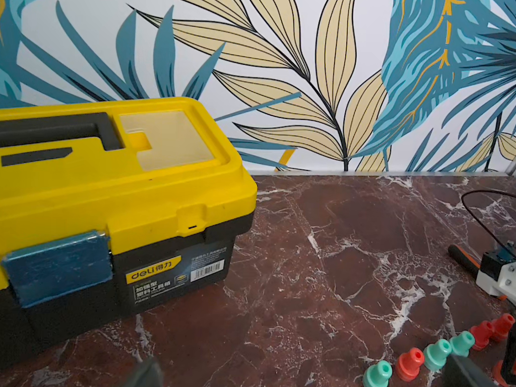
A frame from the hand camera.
For the fingers to line up with the yellow toolbox at column 35, row 195, the hand should shift 0.203 metres to the left.
In the pointing direction, the distance still to close between the jaws and the yellow toolbox at column 35, row 195 is 0.157 metres.
